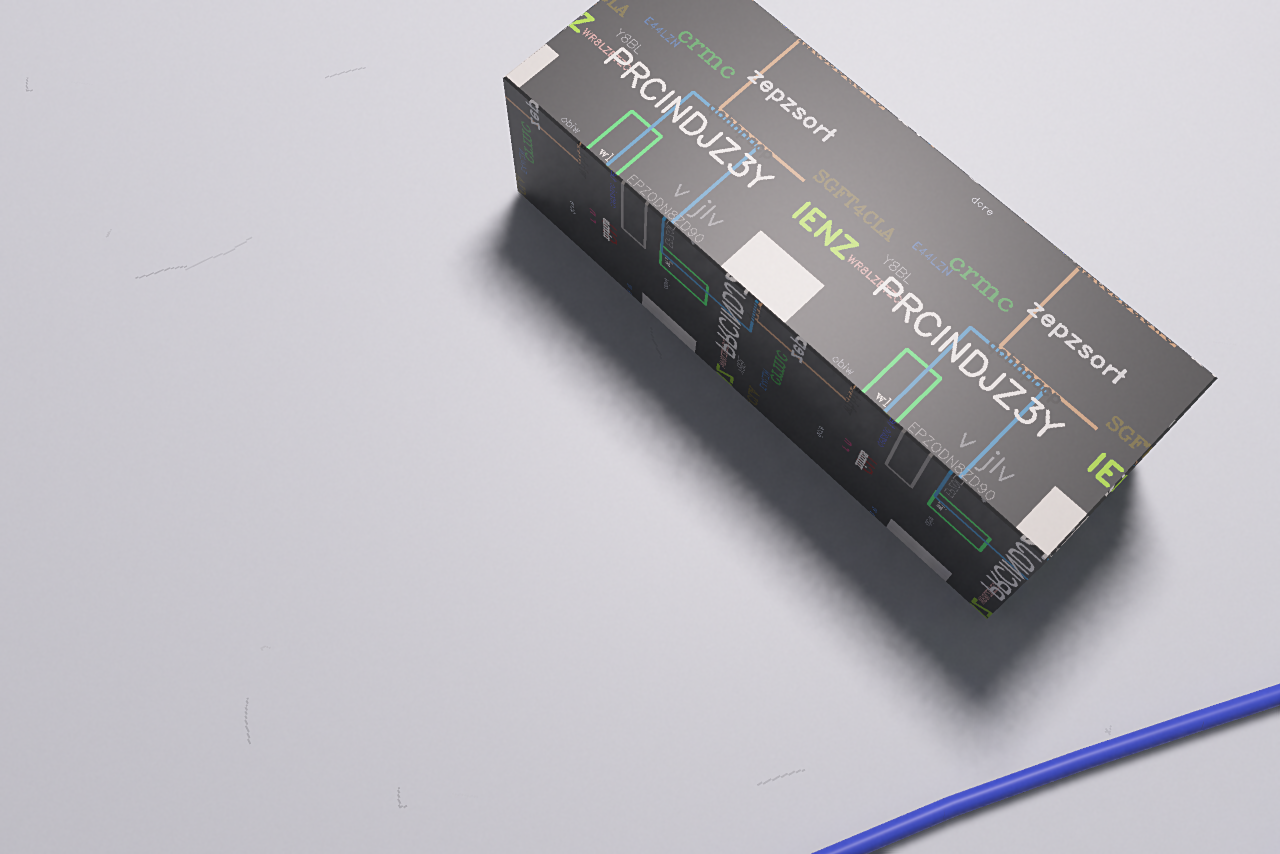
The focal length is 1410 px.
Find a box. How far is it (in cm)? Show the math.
Position in the image: (846, 280)
Endpoints: (576, 19), (1103, 499)
Apparent size = √((1103 − 576)² + (499 − 19)²) = 713 px
Physical size ≈ 20.3 cm
Depth = focal length × physical size / apparent size = 1410 × 20.3 / 713 = 40.1 cm
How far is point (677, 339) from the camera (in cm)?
45.1
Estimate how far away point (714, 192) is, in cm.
39.6
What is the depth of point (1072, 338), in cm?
38.1
